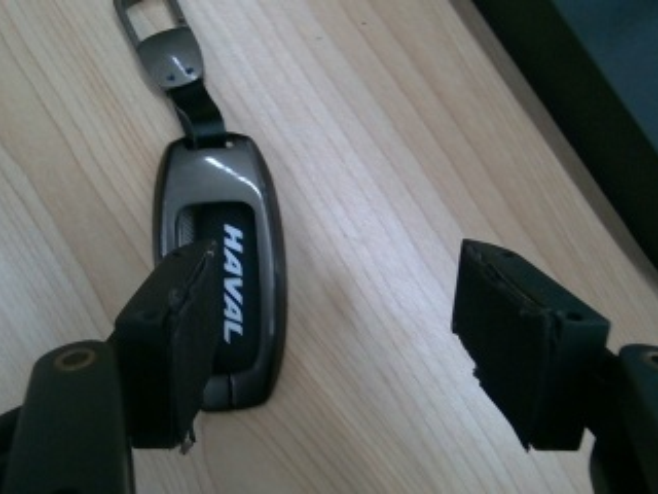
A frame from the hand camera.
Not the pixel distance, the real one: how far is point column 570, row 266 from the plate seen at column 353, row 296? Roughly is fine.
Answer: plate not visible
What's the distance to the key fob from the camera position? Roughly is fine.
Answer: around 14 centimeters
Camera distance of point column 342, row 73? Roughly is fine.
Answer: around 17 centimeters
